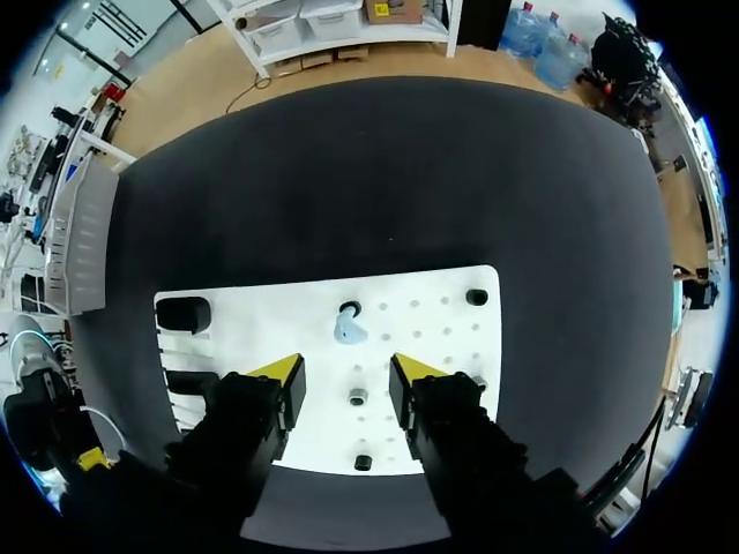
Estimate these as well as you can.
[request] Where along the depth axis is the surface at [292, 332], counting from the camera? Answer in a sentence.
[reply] That's 15.9 centimeters.
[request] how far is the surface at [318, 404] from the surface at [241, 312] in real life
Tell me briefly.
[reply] Approximately 8.7 centimeters.
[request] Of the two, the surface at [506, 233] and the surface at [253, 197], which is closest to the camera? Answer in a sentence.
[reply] The surface at [506, 233] is nearer the lens.
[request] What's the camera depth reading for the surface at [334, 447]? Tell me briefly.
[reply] Approximately 14.7 centimeters.
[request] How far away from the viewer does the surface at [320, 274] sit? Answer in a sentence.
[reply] Its depth is about 16.8 centimeters.
